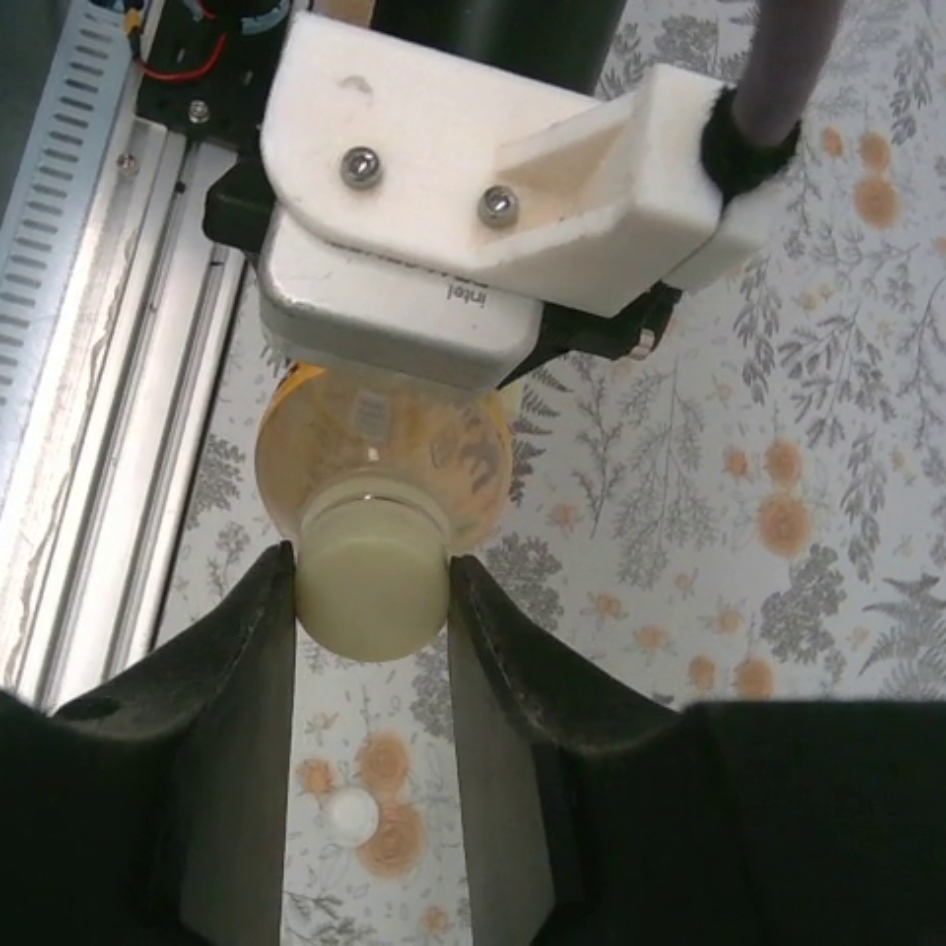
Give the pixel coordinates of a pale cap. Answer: column 369, row 572
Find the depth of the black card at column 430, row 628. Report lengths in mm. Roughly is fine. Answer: Not in view
